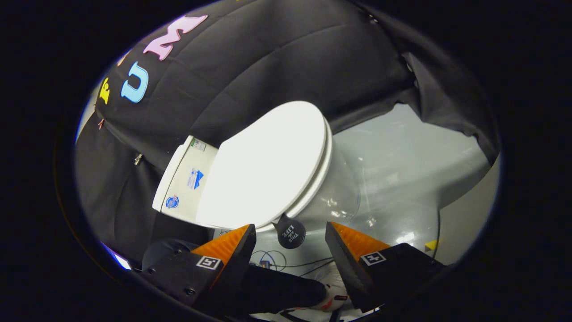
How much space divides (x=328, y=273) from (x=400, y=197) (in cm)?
38.4

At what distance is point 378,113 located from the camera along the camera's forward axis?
1.800 feet

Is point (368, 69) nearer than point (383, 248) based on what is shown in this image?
No

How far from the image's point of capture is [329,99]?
0.57 meters

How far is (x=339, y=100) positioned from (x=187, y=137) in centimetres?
90.5

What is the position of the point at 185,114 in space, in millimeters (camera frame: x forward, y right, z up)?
(603, -575, 328)

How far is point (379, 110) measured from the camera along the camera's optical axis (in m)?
0.54

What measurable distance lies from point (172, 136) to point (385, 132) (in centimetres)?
120.2

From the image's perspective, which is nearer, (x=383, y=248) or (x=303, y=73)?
(x=383, y=248)

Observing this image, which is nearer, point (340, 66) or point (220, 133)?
point (340, 66)

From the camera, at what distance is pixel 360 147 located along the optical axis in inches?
21.48

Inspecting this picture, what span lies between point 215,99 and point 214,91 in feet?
0.18

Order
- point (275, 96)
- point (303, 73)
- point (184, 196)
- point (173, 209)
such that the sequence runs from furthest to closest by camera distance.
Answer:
1. point (275, 96)
2. point (303, 73)
3. point (184, 196)
4. point (173, 209)

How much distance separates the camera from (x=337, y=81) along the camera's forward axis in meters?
0.48

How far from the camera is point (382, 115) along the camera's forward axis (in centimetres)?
52.3

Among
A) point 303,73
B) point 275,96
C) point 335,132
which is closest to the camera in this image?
point 303,73

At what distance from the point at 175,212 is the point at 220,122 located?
0.55 meters

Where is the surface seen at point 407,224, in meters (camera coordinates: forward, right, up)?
(0.323, 0.382, -0.214)

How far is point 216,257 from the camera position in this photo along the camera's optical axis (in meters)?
0.07

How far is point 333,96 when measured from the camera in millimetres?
554

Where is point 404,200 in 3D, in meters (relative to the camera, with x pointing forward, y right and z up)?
(0.365, 0.378, -0.128)

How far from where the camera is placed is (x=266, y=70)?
45.6 cm

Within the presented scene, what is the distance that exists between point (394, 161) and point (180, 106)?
1.02m
